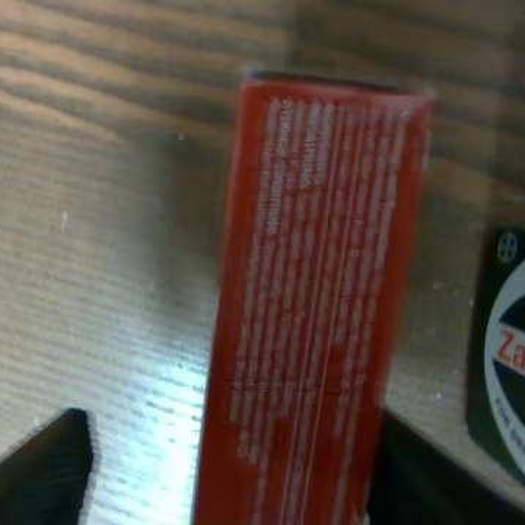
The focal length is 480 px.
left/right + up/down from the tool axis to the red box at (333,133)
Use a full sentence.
In the wrist camera view, aligning the jaws with the red box at (333,133) takes a move of 2 cm right and 6 cm up.

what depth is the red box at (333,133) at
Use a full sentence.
The distance between the lens and the red box at (333,133) is 7 cm.

